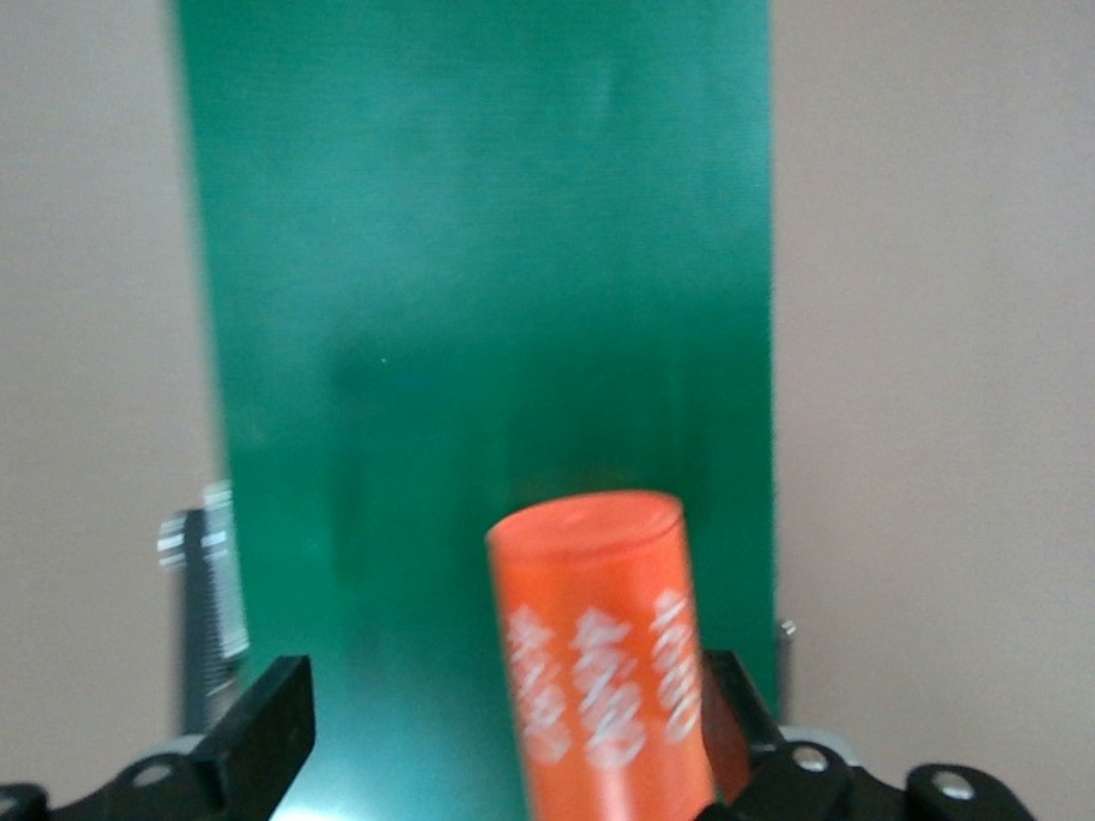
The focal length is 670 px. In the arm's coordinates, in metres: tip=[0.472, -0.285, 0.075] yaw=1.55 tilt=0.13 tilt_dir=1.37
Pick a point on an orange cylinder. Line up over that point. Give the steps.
Orange cylinder: at (599, 650)
Spot straight below the gripper: (511, 668)
Offset right in the picture ≈ 0.019 m
Offset up in the picture ≈ 0.011 m
Picture right, in the arm's axes = (cos(yaw), sin(yaw)) = (cos(1.55), sin(1.55)) = (0.021, 1.000)
Picture up, in the arm's axes = (-sin(yaw), cos(yaw)) = (-1.000, 0.021)
Move = offset right * picture right + offset up * picture up = 0.019 * (0.021, 1.000) + 0.011 * (-1.000, 0.021) = (-0.011, 0.019) m
New position = tip + move = (0.472, -0.285) + (-0.011, 0.019) = (0.461, -0.266) m
Distance to move = sqrt((-0.011)^2 + 0.019^2) = 0.022 m
Lined up to begin with (within 0.02 m)? 0.022 >= 0.02, so no
